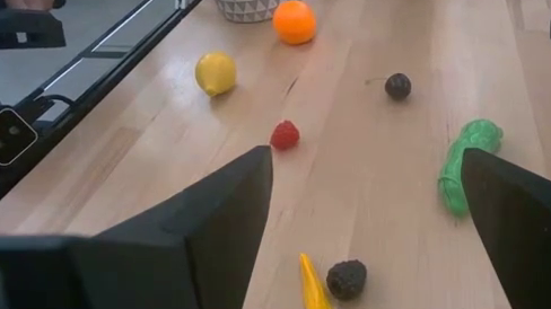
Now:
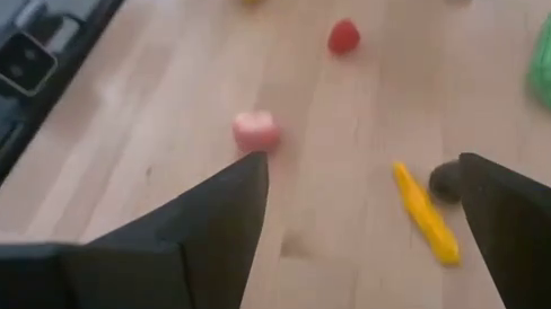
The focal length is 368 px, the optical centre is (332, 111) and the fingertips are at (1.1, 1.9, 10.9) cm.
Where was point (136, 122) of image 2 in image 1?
[91, 194]
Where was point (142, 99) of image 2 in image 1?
[102, 175]
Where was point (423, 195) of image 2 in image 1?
[319, 290]
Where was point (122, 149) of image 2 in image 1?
[73, 216]
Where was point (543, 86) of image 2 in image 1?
[446, 193]
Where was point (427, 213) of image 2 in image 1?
out of view
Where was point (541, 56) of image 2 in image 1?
[445, 167]
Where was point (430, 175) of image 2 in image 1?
[329, 271]
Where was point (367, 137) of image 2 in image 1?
[285, 228]
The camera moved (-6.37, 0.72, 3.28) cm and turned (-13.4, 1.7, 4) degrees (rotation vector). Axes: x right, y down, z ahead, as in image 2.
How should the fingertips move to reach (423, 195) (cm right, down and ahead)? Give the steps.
Same point in image 1: (319, 290)
Lens distortion: small
Corrected for the turn = (319, 290) rotated by (13.4, -1.7, -4) degrees = (318, 194)
Shift in x = 318 − 423 = -105 px
Pixels from centre = 318 − 332 = -14 px
Depth = (focal length × move right − pixels from centre × move ahead) / shift = (368 × (-6.37) − (-14) × 3.28) / (-105) = (-2344.16 − (-45.92)) / (-105) = -2298.24 / (-105) = 21.9 cm
Right of the camera = (x − centre x) × depth / focal length = (423 − 332) × 21.9 / 368 = 5.4 cm
Down from the camera = (y − centre y) × depth / focal length = (195 − 111) × 21.9 / 368 = 5.0 cm
Offset = (right, down, depth) − fingertips = (5.4, 5.0, 21.9) − (1.1, 1.9, 10.9) = (4.3, 3.1, 11.0) cm
Between the fingers? no
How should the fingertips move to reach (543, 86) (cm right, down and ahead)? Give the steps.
Same point in image 1: (446, 193)
Lens distortion: small
Corrected for the turn = (446, 193) rotated by (13.4, -1.7, -4) degrees = (434, 98)
Shift in x = 434 − 543 = -109 px
Pixels from centre = 434 − 332 = 102 px
Depth = (focal length × move right − pixels from centre × move ahead) / shift = (368 × (-6.37) − 102 × 3.28) / (-109) = (-2344.16 − 334.56) / (-109) = -2678.72 / (-109) = 24.6 cm
Right of the camera = (x − centre x) × depth / focal length = (543 − 332) × 24.6 / 368 = 14.1 cm
Down from the camera = (y − centre y) × depth / focal length = (86 − 111) × 24.6 / 368 = -1.7 cm
Offset = (right, down, depth) − fingertips = (14.1, -1.7, 24.6) − (1.1, 1.9, 10.9) = (13.0, -3.6, 13.7) cm
Between the fingers? no
